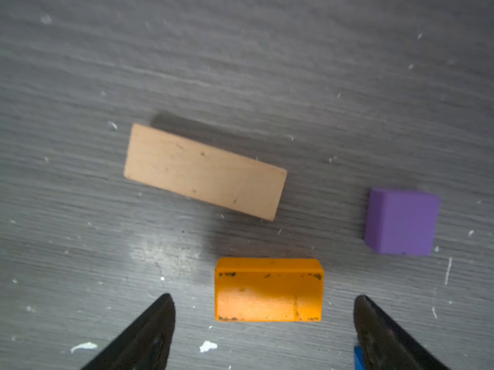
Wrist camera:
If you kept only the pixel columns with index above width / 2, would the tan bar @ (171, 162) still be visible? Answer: no
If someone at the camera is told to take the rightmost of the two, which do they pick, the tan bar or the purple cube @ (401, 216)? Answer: the purple cube
